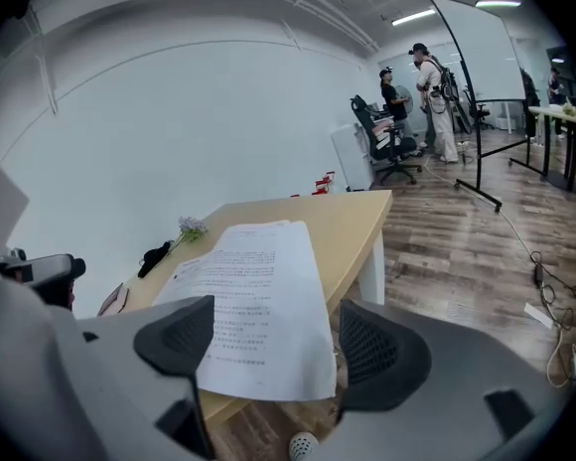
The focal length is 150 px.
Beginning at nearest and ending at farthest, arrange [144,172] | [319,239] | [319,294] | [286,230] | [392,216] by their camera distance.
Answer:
[319,294] < [319,239] < [286,230] < [144,172] < [392,216]

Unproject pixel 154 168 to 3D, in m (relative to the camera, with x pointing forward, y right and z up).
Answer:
(0.684, -0.816, 0.384)

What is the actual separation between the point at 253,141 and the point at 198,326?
1.31m

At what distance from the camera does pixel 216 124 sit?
88.6 centimetres

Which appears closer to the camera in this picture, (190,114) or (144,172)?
(144,172)

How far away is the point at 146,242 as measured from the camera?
70.6 centimetres

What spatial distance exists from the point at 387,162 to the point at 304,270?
2572 millimetres

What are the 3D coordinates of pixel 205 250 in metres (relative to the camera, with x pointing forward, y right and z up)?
(0.396, -0.239, -0.060)

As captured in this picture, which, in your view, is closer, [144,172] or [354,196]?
[354,196]

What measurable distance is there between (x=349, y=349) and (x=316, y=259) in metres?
0.12

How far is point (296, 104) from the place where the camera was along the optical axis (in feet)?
4.35

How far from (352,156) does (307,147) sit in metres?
0.66

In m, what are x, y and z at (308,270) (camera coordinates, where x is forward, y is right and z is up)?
(0.175, 0.024, -0.048)

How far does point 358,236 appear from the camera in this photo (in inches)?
7.48

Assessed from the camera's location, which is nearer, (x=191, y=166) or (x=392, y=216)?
(x=191, y=166)

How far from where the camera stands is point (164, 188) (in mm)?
745

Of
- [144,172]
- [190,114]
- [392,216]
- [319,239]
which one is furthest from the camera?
[392,216]

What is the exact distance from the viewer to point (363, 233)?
0.622 ft

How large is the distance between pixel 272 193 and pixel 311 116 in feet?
3.53

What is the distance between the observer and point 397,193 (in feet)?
4.88

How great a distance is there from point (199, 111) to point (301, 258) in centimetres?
123.9

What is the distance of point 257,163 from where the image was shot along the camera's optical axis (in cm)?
115.1

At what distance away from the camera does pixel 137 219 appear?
65.7 cm
